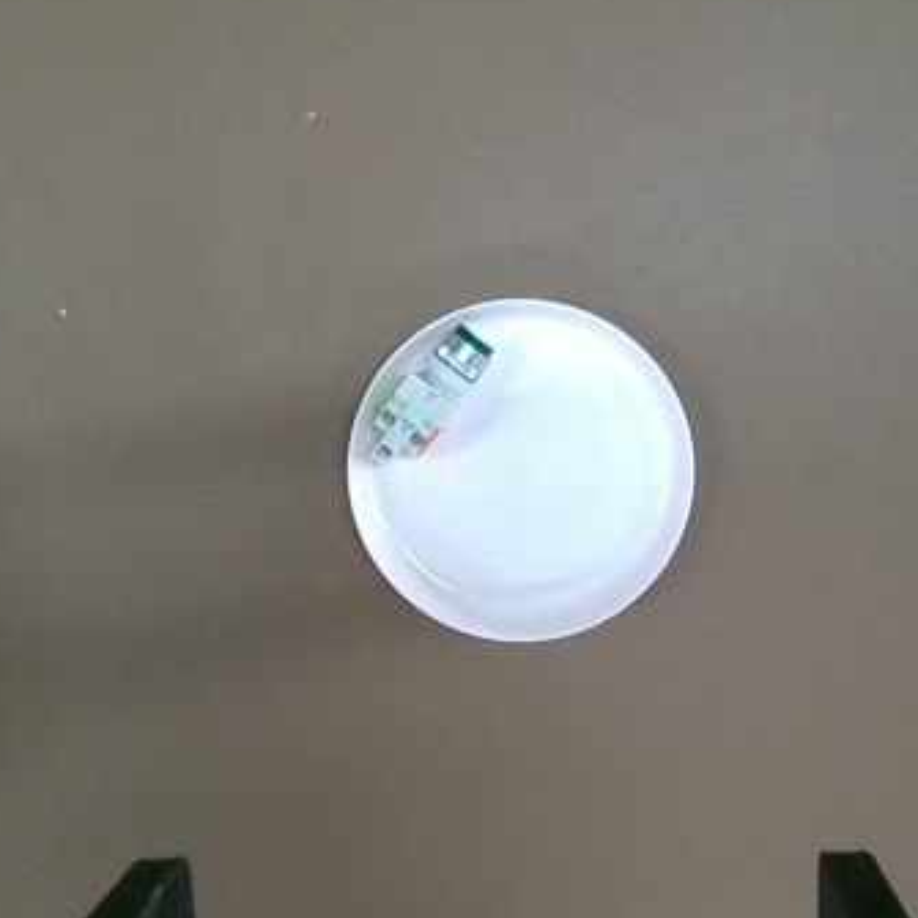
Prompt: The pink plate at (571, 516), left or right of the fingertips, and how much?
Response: From here, 1.2 cm to the right.

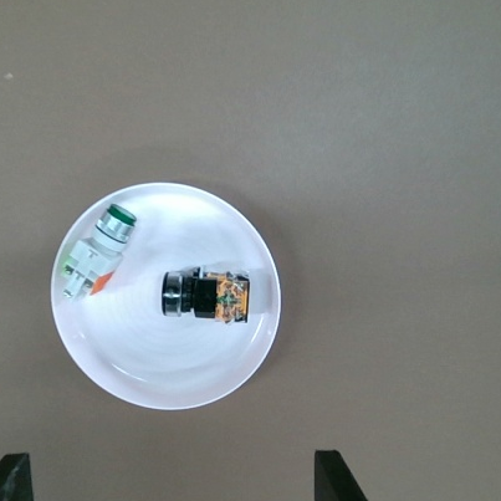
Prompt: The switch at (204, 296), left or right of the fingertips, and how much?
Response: From here, 1.3 cm to the right.

